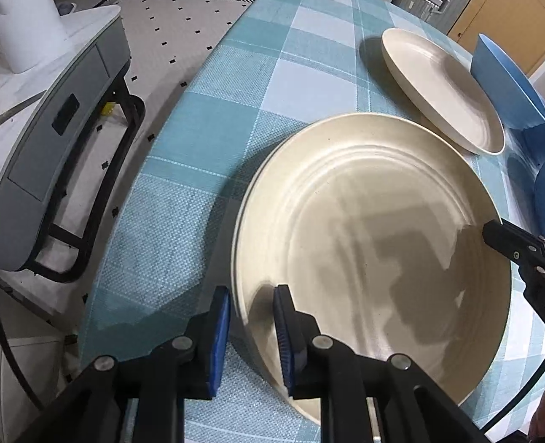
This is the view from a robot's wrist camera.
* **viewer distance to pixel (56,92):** 0.274 metres.
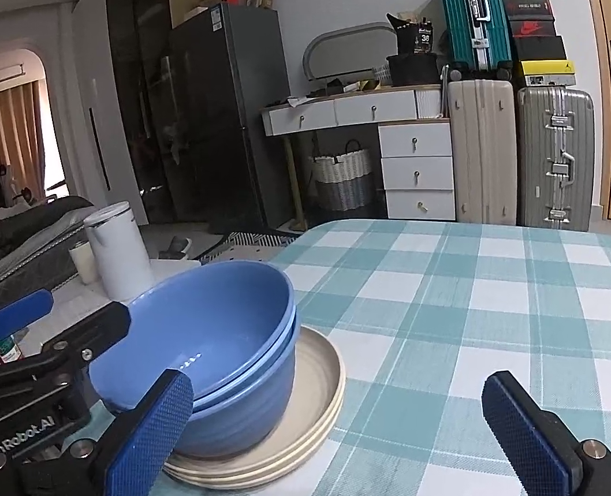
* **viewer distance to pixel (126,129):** 2.507 metres.
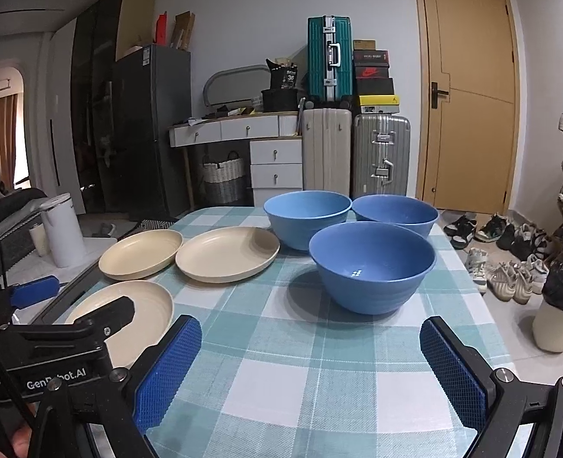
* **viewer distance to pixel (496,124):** 1.538 metres.
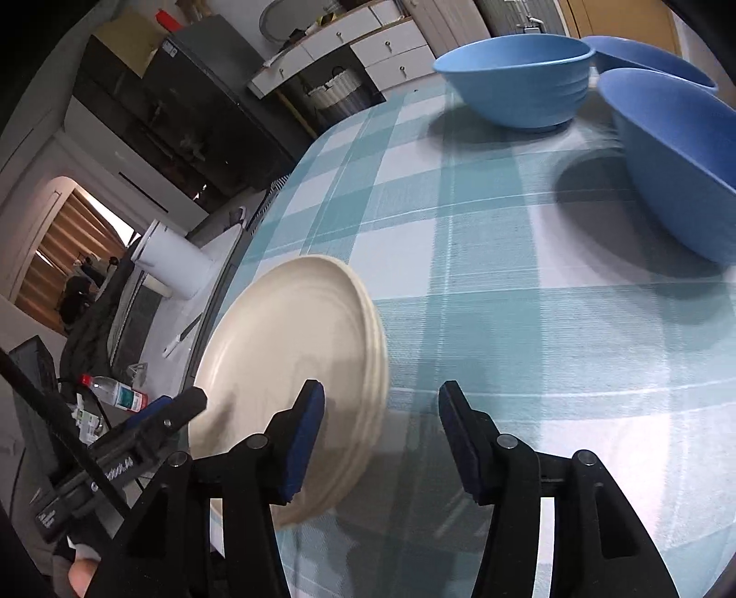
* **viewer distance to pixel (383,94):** 1.114 metres.
